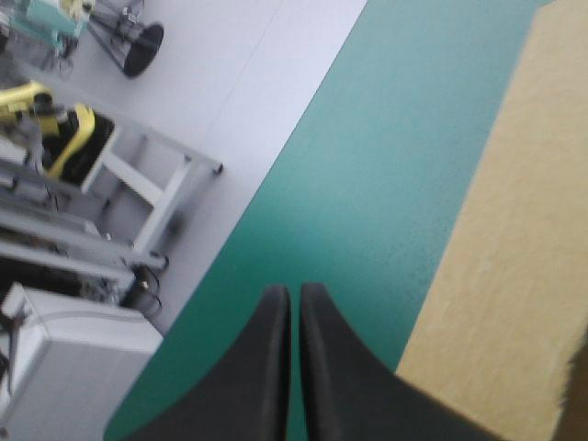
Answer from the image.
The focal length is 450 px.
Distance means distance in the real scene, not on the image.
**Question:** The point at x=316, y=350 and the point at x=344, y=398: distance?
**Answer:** approximately 1.7 cm

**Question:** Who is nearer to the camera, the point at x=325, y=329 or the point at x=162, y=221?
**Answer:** the point at x=325, y=329

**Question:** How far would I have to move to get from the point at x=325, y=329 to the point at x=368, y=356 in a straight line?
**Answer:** approximately 1.2 cm

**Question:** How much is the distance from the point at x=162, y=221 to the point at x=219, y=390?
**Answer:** approximately 250.5 cm

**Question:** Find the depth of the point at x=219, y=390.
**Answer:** approximately 7.2 cm

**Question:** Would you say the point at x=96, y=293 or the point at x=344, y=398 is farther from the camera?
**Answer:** the point at x=96, y=293

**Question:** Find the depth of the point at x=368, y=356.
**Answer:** approximately 8.2 cm

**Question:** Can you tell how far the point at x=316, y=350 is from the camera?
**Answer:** approximately 8.5 cm

